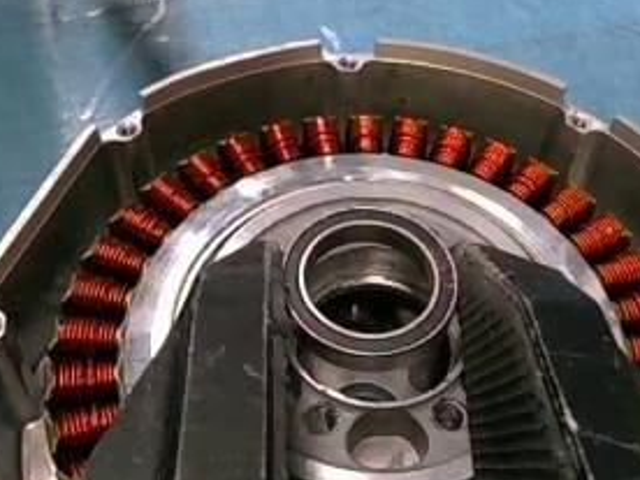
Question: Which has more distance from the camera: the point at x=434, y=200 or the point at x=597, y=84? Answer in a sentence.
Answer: Seen from the camera, of the point at x=597, y=84 and the point at x=434, y=200 the further one is the point at x=597, y=84.

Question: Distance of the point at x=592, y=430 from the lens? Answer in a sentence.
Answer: From the lens, the point at x=592, y=430 is about 6.9 cm away.

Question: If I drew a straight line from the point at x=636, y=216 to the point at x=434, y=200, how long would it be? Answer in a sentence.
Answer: The direct distance between the point at x=636, y=216 and the point at x=434, y=200 works out to 3.0 cm.

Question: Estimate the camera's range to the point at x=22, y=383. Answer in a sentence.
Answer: The range from the camera to the point at x=22, y=383 is 11.0 cm.

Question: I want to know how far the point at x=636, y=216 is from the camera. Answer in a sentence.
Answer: The distance from the camera to the point at x=636, y=216 is 12.9 cm.

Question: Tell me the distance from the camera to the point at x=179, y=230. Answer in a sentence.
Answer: From where the picture was taken, the point at x=179, y=230 is about 11.3 cm away.

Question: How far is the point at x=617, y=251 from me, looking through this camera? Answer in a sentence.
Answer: The distance from the camera to the point at x=617, y=251 is 12.2 cm.

